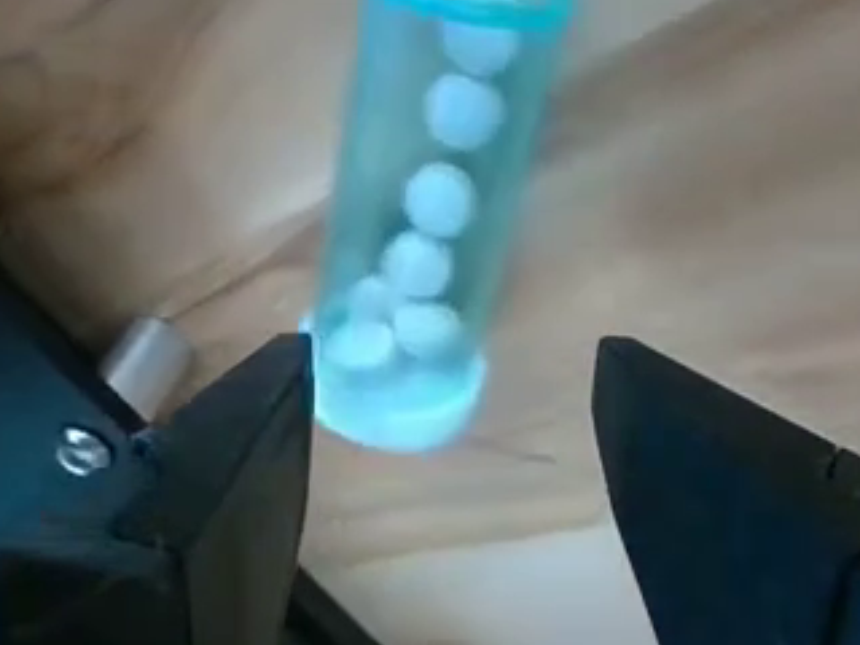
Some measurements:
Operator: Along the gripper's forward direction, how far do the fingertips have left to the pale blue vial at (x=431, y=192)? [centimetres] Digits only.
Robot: 1.5
